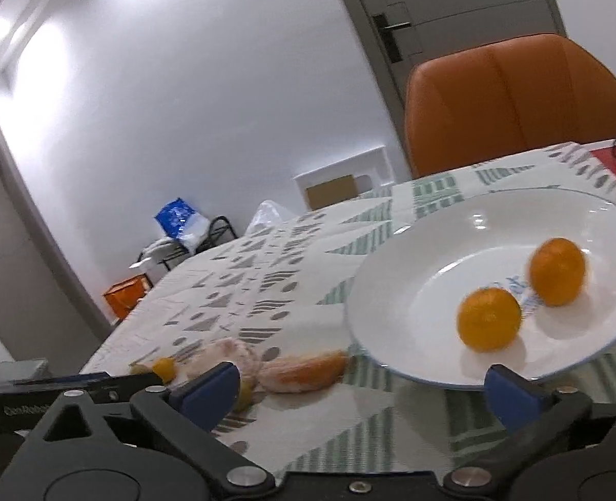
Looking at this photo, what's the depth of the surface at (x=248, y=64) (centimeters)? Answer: 163.6 centimeters
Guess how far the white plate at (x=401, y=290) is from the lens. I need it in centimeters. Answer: 27.5 centimeters
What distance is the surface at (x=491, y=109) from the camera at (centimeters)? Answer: 64.6 centimeters
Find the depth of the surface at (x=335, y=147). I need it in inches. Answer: 68.1 inches
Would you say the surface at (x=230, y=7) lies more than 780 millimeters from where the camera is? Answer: Yep
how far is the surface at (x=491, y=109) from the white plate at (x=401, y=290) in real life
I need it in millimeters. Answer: 557 millimeters
